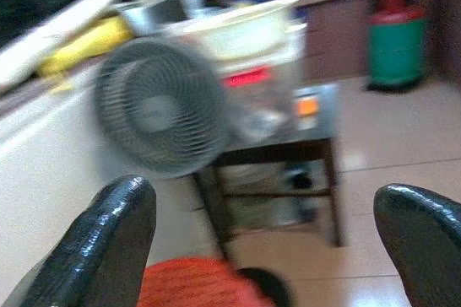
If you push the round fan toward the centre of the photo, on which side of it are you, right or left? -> left
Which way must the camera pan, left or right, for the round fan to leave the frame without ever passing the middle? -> right
